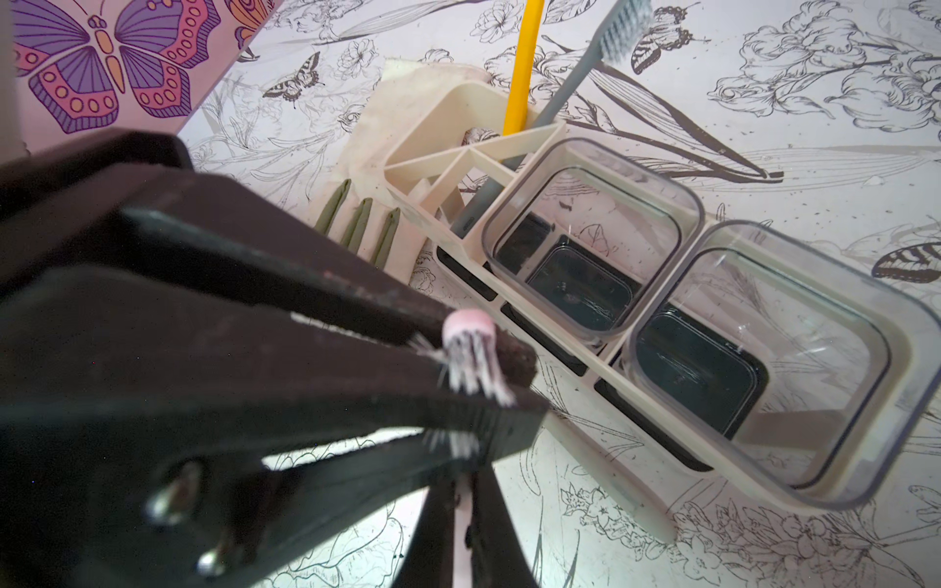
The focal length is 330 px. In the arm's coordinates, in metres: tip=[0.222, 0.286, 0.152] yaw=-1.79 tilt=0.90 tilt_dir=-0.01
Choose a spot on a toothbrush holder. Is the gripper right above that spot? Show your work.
Toothbrush holder: pixel (427, 118)
Going straight down, the gripper lands at: (464, 477)
Gap right in the image: about -0.030 m
Gap up in the image: about 0.167 m
Image right, in the arm's axes = (cos(yaw), sin(yaw)) = (cos(-1.79), sin(-1.79)) = (-0.217, -0.976)
Image up, in the arm's axes = (-sin(yaw), cos(yaw)) = (0.976, -0.217)
Move = gap right * image right + gap up * image up = -0.030 * (-0.217, -0.976) + 0.167 * (0.976, -0.217) = (0.170, -0.007) m
Goal = tip + move = (0.222, 0.286) + (0.170, -0.007) = (0.392, 0.279) m
Length of the move = sqrt(0.170^2 + (-0.007)^2) = 0.170 m
Lined up (within 0.02 m)? 0.170 >= 0.02, so no
